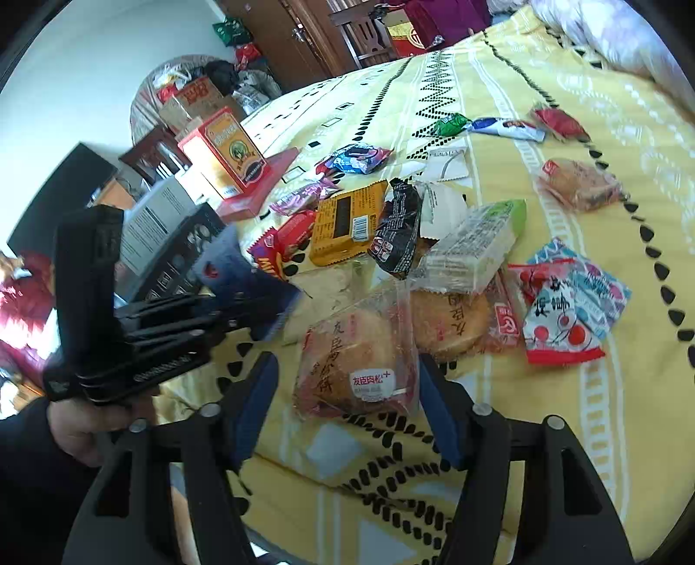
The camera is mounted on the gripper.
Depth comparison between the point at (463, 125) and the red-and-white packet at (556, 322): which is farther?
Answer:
the point at (463, 125)
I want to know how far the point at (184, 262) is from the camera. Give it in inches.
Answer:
about 11.3 inches
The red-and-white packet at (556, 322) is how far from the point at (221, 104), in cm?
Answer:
about 213.1 centimetres
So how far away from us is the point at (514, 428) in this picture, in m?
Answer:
about 0.061 metres
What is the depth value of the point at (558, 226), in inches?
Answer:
about 6.0 inches
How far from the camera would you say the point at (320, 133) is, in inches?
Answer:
about 17.9 inches
